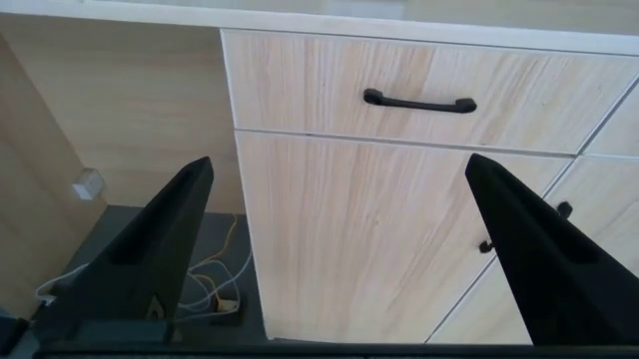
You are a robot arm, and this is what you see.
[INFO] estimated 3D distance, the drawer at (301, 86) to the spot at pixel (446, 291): 70 cm.
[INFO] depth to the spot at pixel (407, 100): 39 cm.
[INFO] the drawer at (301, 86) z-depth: 38 cm.
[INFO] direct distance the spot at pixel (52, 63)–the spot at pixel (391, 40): 106 cm.
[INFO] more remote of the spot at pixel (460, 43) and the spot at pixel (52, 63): The spot at pixel (52, 63).
